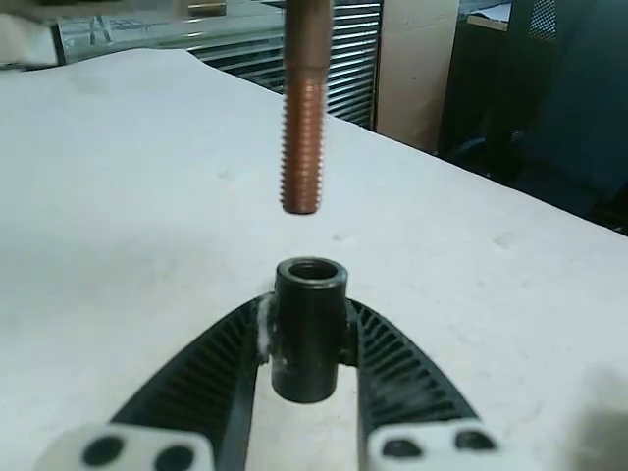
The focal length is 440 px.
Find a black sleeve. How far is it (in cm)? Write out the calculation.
Location: (307, 324)
Opposite edges: (268, 324), (346, 336)
Size in pixels = √((346 - 268)² + (336 - 324)²) = 79 px
True size ≈ 2.3 cm
Depth = focal length × true size / size in pixels = 440 × 2.3 / 79 = 12.8 cm
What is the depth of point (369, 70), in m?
1.165
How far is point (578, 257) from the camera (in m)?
0.377
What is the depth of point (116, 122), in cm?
46.9
